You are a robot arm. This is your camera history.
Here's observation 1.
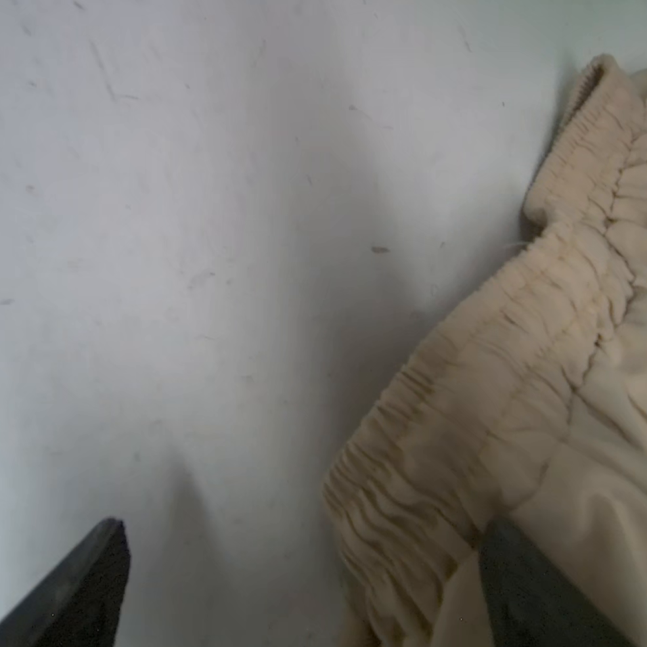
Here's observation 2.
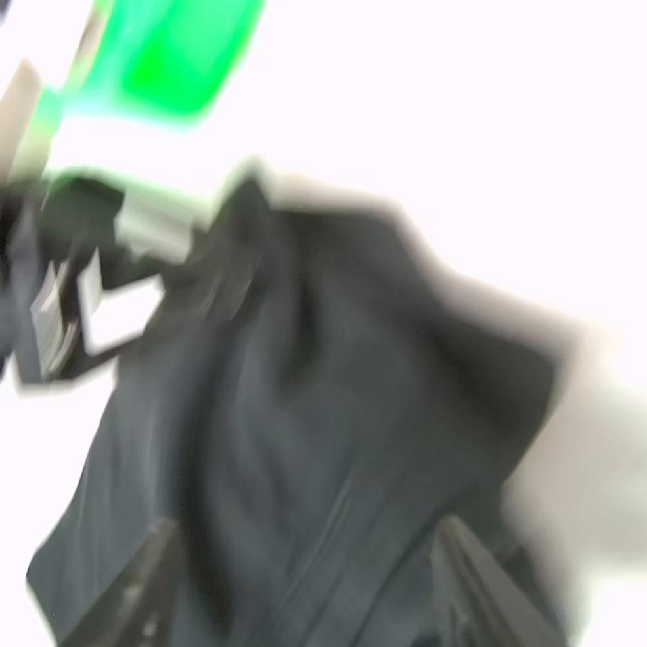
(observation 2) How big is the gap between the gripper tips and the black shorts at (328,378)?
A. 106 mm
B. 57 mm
A
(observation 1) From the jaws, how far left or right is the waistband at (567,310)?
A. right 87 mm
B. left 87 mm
A
